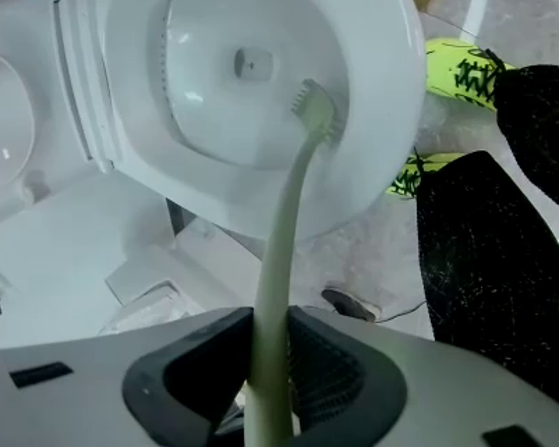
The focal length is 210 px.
camera-to-pixel (358,301) distance (mm): 946
pixel (358,301)–pixel (165,87) distance (mm): 1075
pixel (165,87) camera distance (mm): 345
3D distance between pixel (123,192) and pixel (351,330) (mm): 1120
pixel (417,287) distance from lens (mm): 747
pixel (351,330) observed depth (mm): 85
lens-to-pixel (123,192) distance (mm): 863
depth at pixel (349,259) (mm): 846
